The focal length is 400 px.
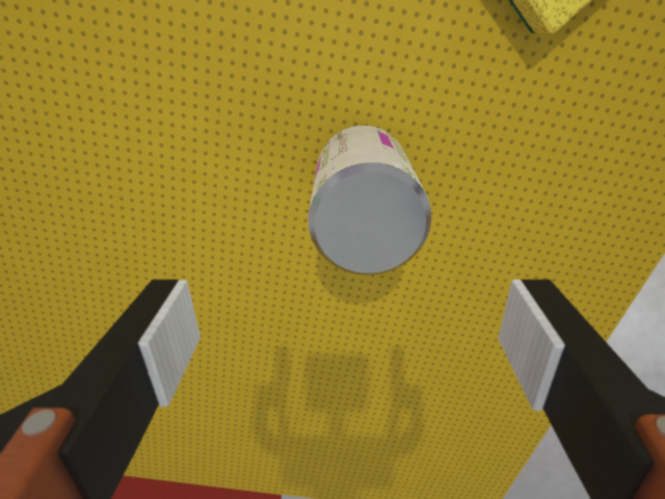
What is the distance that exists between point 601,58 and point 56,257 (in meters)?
0.489

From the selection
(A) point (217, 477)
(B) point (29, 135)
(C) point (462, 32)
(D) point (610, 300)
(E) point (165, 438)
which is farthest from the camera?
(A) point (217, 477)

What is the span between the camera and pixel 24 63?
300 mm

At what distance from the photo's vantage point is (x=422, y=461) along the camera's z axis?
0.517 metres

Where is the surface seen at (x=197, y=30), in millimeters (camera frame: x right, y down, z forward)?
(-97, -157, 288)

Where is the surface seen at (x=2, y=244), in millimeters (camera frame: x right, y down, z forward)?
(-309, -4, 375)

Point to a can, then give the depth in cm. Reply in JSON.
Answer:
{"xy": [367, 203], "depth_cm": 23.1}

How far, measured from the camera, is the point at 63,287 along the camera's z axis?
39.7 centimetres

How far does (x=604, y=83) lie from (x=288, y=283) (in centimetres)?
30.6

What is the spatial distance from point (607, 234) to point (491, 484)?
1.236ft

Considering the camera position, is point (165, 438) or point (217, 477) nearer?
point (165, 438)

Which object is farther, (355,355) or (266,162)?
(355,355)

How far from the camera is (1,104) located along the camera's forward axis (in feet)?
1.032

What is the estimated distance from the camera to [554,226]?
35.6 cm

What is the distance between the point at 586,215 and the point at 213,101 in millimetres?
328

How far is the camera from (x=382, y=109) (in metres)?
0.311

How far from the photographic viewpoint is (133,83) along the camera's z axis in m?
0.306

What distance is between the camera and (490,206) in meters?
0.348
